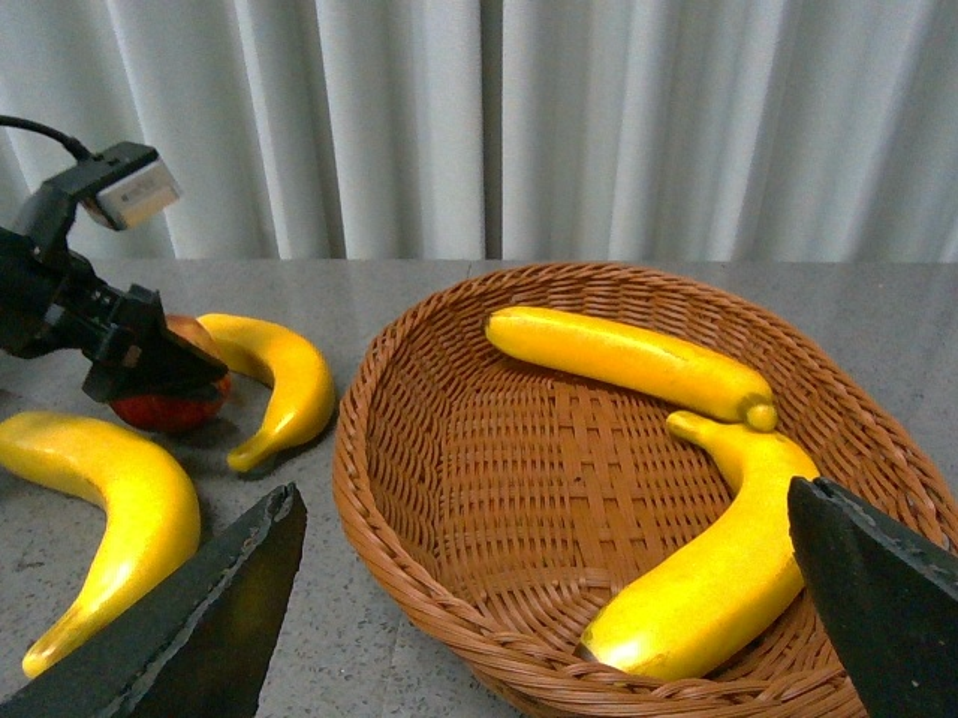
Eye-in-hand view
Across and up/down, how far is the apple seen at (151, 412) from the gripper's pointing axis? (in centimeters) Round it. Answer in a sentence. The in-plane displacement from the gripper axis to the apple seen at (151, 412) amounts to 20cm to the left and 13cm down.
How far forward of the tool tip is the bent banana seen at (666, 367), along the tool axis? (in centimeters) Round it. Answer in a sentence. In the pointing direction, the distance still to close between the jaws and the bent banana seen at (666, 367) is 23cm.
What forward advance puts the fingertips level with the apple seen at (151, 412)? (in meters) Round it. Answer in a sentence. Projected onto the approach axis, the distance from the fingertips to the apple seen at (151, 412) comes to 0.21m.
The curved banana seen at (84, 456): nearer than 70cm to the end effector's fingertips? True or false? True.
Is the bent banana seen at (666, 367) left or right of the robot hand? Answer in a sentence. Horizontally, the bent banana seen at (666, 367) is offset from the gripper to the right.
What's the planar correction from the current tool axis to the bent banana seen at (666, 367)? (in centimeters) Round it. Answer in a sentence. The in-plane displacement from the gripper axis to the bent banana seen at (666, 367) amounts to 10cm to the right and 11cm down.
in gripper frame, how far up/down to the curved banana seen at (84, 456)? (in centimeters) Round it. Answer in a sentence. For the arm to point straight at the curved banana seen at (84, 456), its up/down shift in the gripper's frame is 13cm down.
